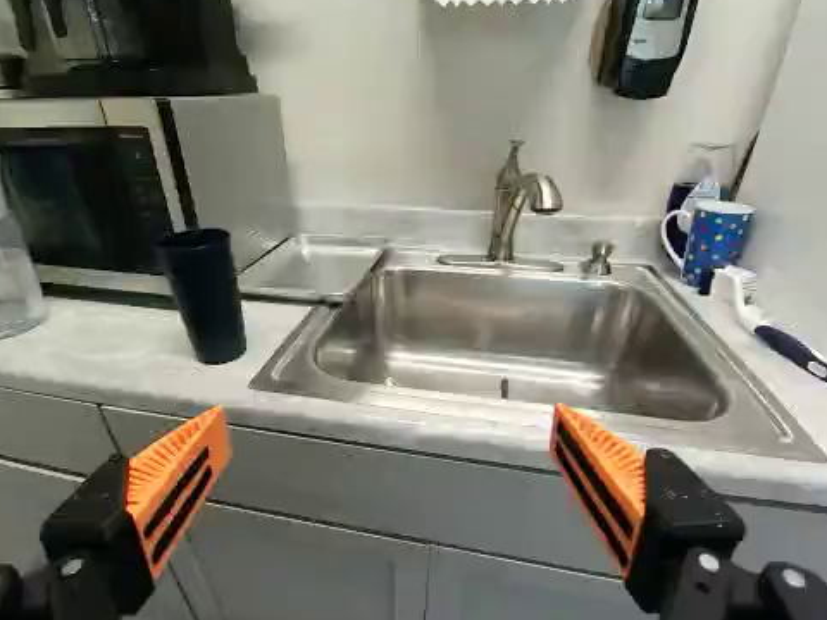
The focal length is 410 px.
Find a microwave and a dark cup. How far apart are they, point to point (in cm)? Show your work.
Microwave: pixel (76, 197), depth ~ 63.0 cm
Dark cup: pixel (200, 295), depth ~ 50.8 cm
Offset in the image plane ~ 29.9 cm
Depth offset = 63.0 - 50.8 = 12.2 cm
Straight-line distance = sqrt(offset in the image plane**2 + depth offset**2) = sqrt(29.9**2 + 12.2**2) = 32.3 cm
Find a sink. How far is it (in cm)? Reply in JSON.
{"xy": [509, 334], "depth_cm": 86.8}
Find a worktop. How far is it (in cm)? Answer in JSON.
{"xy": [143, 345], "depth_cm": 60.2}
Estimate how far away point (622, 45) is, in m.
0.675
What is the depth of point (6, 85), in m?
0.650
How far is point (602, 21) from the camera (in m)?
0.730
